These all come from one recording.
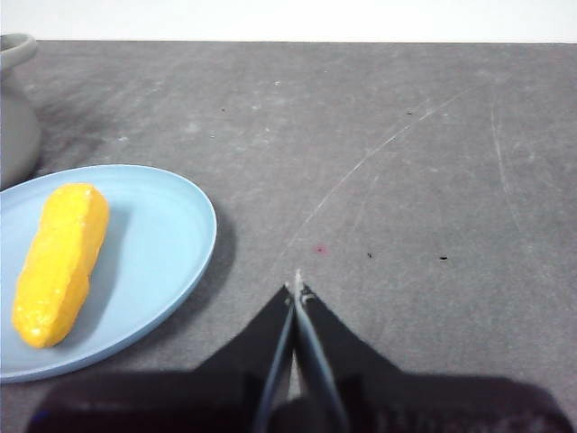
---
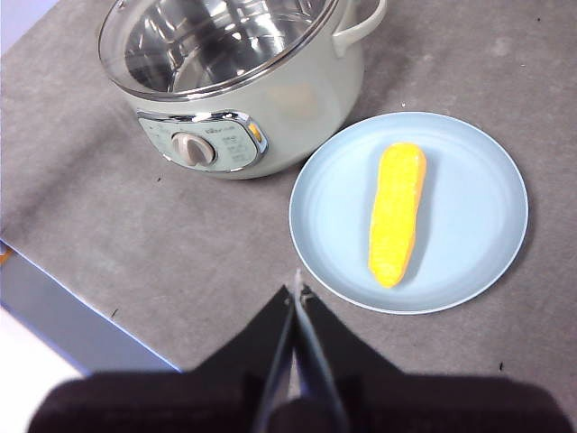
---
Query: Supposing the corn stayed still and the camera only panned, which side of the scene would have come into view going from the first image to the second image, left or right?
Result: Left
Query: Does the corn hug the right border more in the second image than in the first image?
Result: Yes
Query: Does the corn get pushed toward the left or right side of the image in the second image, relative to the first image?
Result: Right
